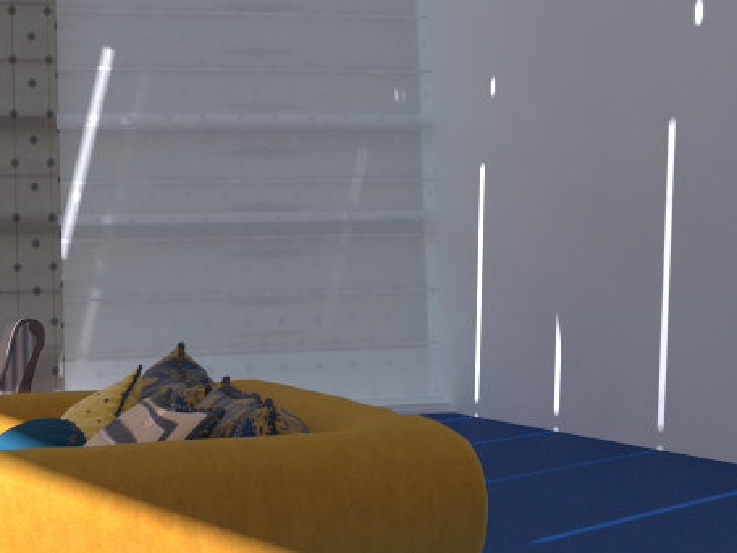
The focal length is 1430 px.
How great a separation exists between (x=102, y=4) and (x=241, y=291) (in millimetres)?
2798

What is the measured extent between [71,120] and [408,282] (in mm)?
3372

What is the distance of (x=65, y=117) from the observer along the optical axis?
39.9 ft

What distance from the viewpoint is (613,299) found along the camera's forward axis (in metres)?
10.2

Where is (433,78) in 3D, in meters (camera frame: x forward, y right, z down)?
(13.21, 0.59, -1.82)

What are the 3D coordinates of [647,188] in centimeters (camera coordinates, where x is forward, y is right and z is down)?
(973, 184, -59)

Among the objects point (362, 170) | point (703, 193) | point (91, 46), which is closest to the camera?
point (703, 193)

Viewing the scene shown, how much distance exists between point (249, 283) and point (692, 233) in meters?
4.62

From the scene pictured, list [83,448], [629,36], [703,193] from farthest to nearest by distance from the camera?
1. [629,36]
2. [703,193]
3. [83,448]

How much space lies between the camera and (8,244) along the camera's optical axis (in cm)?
1212

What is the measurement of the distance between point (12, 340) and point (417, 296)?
17.2 feet

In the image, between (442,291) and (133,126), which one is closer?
(133,126)

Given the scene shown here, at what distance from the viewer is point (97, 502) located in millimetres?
2288

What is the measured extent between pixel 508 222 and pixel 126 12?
149 inches

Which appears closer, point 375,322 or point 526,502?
point 526,502

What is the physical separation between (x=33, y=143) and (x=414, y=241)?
356cm

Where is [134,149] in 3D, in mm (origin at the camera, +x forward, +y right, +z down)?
(12347, -2034, -1106)

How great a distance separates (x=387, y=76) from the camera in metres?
13.1

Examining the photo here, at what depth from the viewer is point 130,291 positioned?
40.4ft

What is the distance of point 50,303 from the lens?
1223 centimetres

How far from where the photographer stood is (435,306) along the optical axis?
13233 millimetres

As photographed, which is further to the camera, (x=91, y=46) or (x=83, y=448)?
(x=91, y=46)

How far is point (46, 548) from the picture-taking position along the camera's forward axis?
7.36 ft
